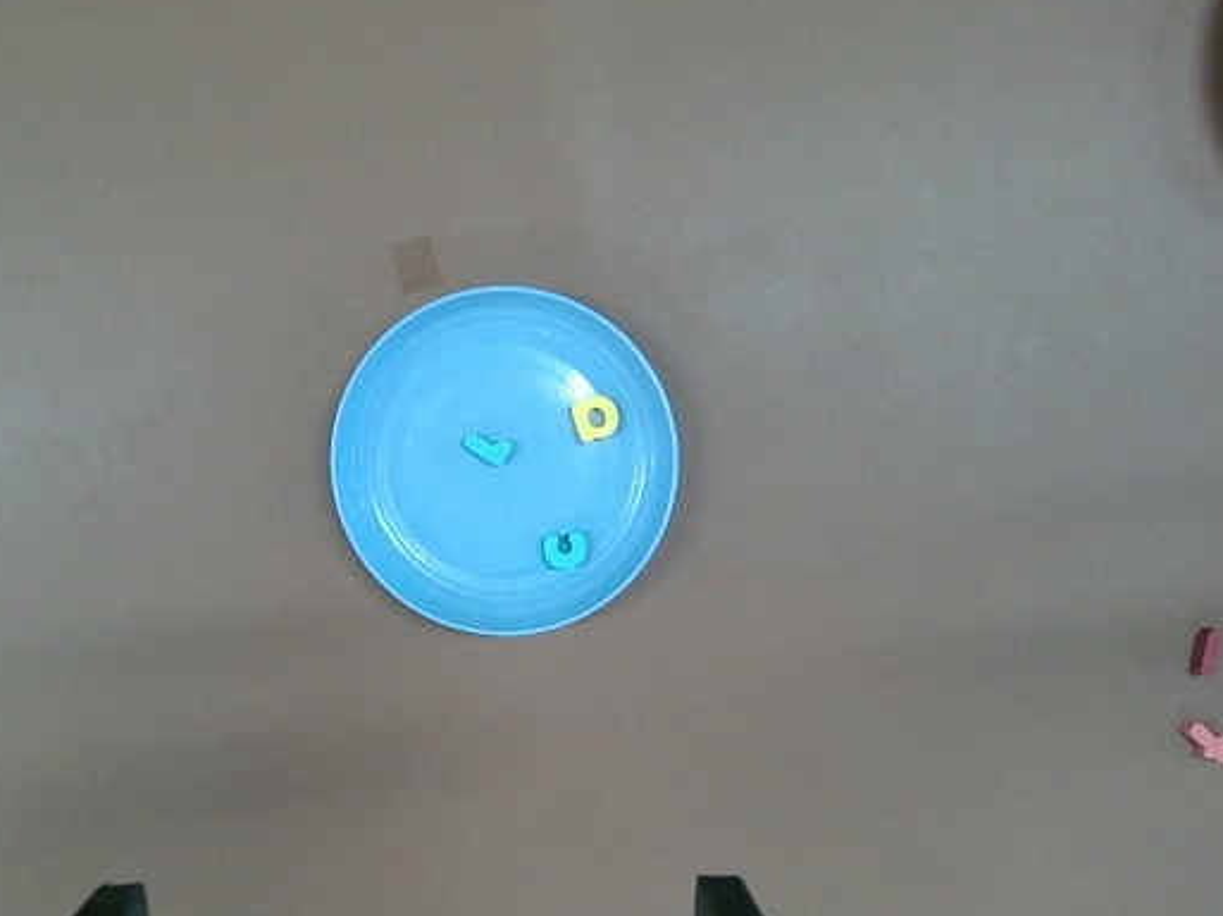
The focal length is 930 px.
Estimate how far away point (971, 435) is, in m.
0.53
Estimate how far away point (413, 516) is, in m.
0.55
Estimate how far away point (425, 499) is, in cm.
54.5
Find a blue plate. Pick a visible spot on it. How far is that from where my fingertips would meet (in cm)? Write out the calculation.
Where the fingertips would meet: pixel (428, 901), depth ≈ 16.4 cm
Blue plate: pixel (475, 487), depth ≈ 54.4 cm
Forward = object depth - fingertip depth = 54.4 - 16.4 = 38.0 cm
Right of the fingertips ≈ 0.4 cm
Down from the fingertips ≈ -10.0 cm
Straight-line distance = √(forward² + right² + down²) = √(38.0² + 0.4² + (-10.0)²) = 39.3 cm
